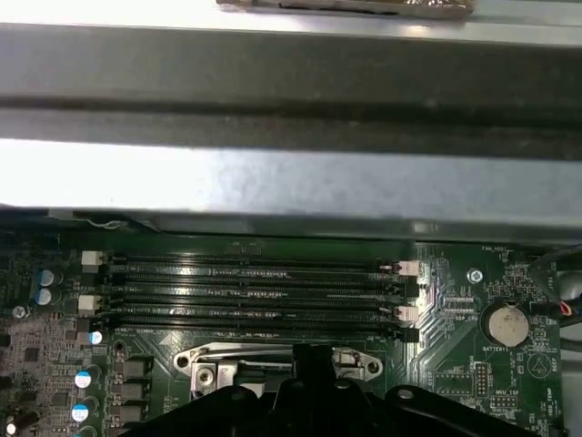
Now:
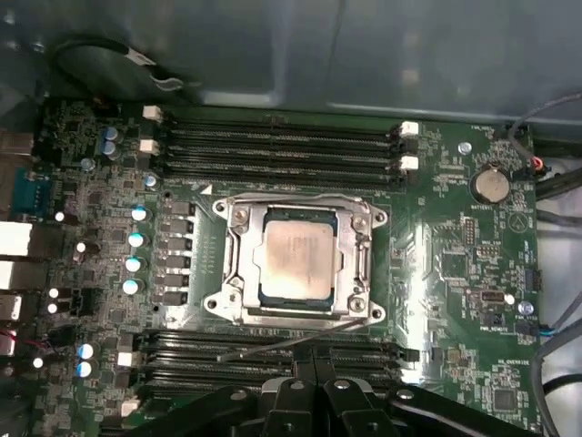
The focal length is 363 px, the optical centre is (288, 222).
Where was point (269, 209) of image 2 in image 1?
[240, 366]
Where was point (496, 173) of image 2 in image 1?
[512, 310]
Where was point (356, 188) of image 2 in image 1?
[344, 332]
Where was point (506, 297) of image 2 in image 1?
out of view
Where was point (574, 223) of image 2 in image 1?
out of view
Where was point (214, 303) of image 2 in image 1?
out of view
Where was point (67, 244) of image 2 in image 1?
[0, 413]
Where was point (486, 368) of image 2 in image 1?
out of view
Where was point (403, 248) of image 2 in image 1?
hidden
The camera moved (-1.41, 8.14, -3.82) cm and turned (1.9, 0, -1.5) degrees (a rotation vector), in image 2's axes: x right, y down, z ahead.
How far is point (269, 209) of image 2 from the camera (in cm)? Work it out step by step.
In image 1: (240, 366)
Lens distortion: small
Corrected for the turn = (240, 366) rotated by (-1.9, 0, 1.5) degrees = (235, 379)
Disparity in y = 379 - 209 = 170 px
Pixels from centre = 379 - 222 = 157 px
Depth = (focal length · move down - pixels from centre · move ahead) / disparity = (363 · 8.14 - 157 · (-3.82)) / 170 = (2954.82 - (-599.74)) / 170 = 3554.56 / 170 = 20.9 cm
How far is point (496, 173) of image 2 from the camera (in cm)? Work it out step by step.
In image 1: (512, 310)
Lens distortion: small
Corrected for the turn = (512, 310) rotated by (-1.9, 0, 1.5) degrees = (511, 329)
Disparity in y = 329 - 173 = 156 px
Pixels from centre = 329 - 222 = 107 px
Depth = (focal length · move down - pixels from centre · move ahead) / disparity = (363 · 8.14 - 107 · (-3.82)) / 156 = (2954.82 - (-408.74)) / 156 = 3363.56 / 156 = 21.6 cm
